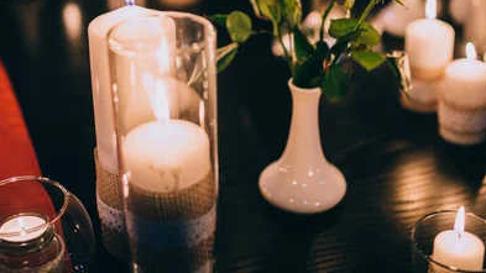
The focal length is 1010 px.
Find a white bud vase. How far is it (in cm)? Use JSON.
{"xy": [303, 163], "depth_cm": 100.8}
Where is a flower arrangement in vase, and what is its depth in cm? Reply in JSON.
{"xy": [306, 52], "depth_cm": 97.6}
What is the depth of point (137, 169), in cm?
86.9
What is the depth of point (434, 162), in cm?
108.5
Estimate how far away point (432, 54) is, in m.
1.159
